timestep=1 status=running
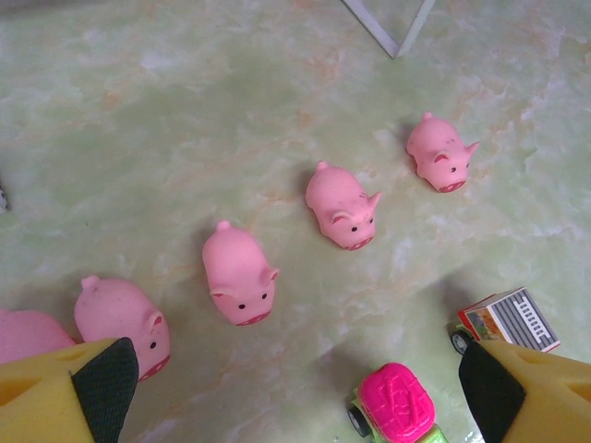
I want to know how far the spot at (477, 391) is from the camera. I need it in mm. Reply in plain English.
Maybe 87 mm.
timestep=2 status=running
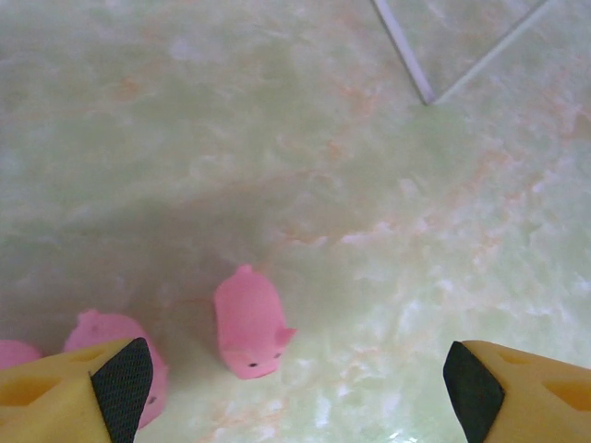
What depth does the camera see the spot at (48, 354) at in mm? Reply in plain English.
The spot at (48, 354) sits about 146 mm away.
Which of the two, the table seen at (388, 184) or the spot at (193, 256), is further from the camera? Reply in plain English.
the table seen at (388, 184)
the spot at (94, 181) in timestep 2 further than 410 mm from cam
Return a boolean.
false
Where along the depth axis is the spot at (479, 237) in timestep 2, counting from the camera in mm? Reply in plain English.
246 mm or so.
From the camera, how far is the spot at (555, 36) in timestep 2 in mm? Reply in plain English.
I'd estimate 374 mm.
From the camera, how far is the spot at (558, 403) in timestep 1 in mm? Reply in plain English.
The depth is 62 mm.
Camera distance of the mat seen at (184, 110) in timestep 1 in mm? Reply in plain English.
Around 229 mm.
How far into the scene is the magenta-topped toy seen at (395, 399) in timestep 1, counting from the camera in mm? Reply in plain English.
That's 146 mm.
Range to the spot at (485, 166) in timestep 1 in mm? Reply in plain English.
I'd estimate 250 mm.
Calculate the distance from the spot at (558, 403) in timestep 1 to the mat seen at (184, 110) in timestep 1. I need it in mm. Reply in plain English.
They're about 227 mm apart.
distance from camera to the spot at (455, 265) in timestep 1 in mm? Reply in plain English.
Estimated at 214 mm.
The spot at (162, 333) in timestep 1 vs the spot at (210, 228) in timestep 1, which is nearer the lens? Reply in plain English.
Closer: the spot at (162, 333) in timestep 1
